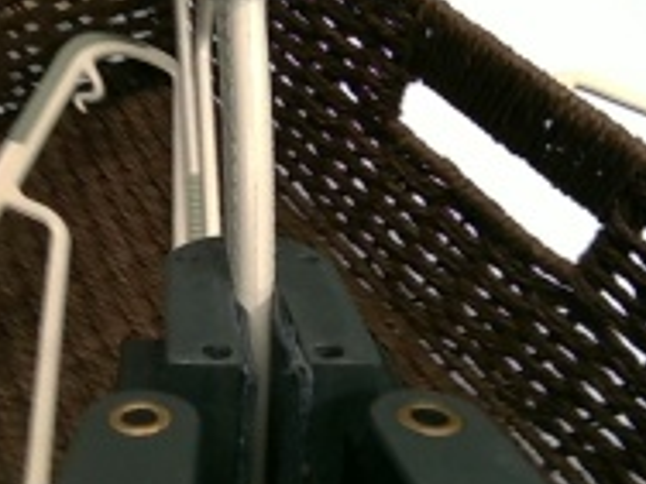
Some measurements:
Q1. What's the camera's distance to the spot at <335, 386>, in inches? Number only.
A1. 3.0

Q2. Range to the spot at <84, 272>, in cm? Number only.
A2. 28.7

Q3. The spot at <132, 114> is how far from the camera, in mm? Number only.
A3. 349

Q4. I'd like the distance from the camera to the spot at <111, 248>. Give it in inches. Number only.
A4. 11.7

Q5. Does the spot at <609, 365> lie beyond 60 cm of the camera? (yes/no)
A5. no

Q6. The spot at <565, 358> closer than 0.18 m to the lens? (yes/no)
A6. no

